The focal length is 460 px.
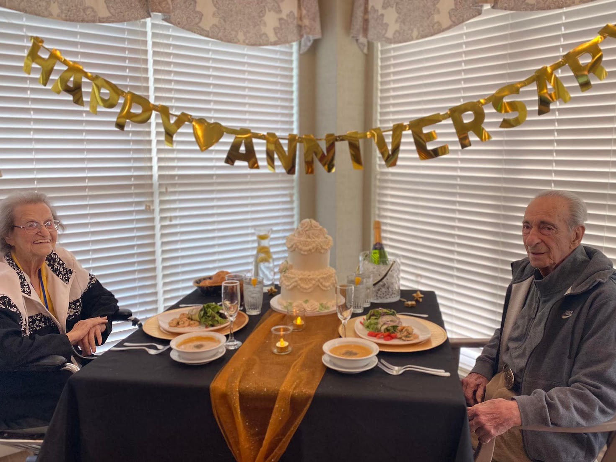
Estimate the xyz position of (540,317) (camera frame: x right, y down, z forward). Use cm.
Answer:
(77, 29, 152)

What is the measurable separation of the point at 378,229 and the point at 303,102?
1.41 metres

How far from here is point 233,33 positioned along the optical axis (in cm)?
273

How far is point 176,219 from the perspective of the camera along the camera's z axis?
2.84 metres

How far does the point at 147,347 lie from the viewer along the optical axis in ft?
5.18

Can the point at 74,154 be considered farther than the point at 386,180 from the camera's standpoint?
No

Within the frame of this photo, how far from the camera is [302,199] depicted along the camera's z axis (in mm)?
3300

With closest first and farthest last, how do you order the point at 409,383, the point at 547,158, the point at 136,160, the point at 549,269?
the point at 409,383
the point at 549,269
the point at 547,158
the point at 136,160

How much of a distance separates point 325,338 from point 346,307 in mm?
162

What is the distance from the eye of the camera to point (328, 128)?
10.1 feet

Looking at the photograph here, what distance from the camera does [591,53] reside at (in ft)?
4.93

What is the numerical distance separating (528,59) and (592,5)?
0.32 meters

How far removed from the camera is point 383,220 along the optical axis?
3.13 metres

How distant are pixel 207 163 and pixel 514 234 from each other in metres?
1.84

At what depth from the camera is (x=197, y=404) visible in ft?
4.33

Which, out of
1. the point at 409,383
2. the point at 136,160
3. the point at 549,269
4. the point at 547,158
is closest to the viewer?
the point at 409,383

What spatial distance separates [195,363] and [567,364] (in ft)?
3.75

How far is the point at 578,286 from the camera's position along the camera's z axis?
4.67 ft

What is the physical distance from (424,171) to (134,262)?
1.80 m

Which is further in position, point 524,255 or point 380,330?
point 524,255

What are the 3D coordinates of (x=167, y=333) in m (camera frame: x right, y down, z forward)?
(-0.51, 0.37, 1.67)

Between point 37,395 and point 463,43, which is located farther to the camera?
point 463,43

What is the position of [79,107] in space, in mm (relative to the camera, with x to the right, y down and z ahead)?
(-1196, -647, 2444)
